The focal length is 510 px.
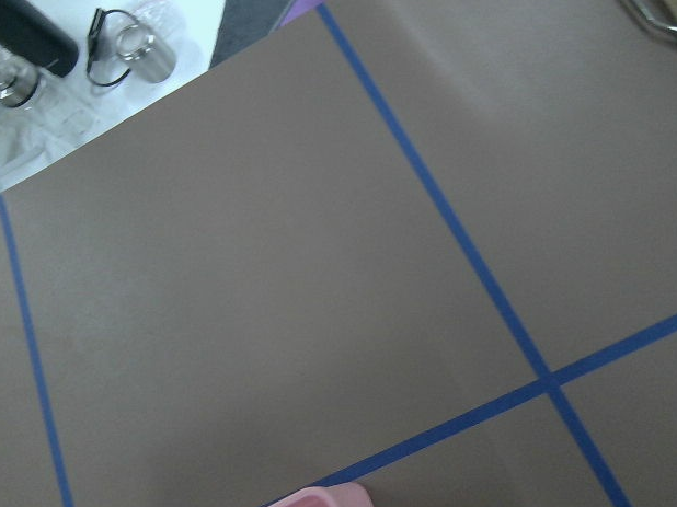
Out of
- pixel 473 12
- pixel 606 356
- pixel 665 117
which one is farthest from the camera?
pixel 473 12

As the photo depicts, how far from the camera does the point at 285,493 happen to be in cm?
38.3

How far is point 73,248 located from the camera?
19.73 inches

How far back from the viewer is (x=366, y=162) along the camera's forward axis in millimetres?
442

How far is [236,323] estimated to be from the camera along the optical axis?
1.420 feet

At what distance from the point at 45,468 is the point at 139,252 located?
20.5cm

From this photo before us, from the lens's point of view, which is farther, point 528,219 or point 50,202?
point 50,202

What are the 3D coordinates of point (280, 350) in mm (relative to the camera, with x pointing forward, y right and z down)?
(416, -47, 80)

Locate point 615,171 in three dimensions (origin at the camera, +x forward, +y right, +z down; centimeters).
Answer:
(38.4, 20.9, -6.2)

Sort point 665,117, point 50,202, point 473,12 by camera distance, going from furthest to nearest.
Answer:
point 50,202
point 473,12
point 665,117

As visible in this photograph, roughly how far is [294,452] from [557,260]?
9.68 inches

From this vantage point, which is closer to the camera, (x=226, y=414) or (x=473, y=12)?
(x=226, y=414)

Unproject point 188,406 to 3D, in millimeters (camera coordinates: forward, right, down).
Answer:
(423, -124, 128)

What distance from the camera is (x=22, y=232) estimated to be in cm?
52.5

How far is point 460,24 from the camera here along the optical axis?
17.90 inches

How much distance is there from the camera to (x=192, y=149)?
49.5cm

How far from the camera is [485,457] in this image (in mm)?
354

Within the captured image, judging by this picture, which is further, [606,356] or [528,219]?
[528,219]

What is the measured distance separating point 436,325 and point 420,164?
13.6cm

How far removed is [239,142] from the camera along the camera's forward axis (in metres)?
0.48

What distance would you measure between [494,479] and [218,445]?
0.695 ft

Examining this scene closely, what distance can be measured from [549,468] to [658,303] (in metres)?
0.14

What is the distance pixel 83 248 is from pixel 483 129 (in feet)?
1.27
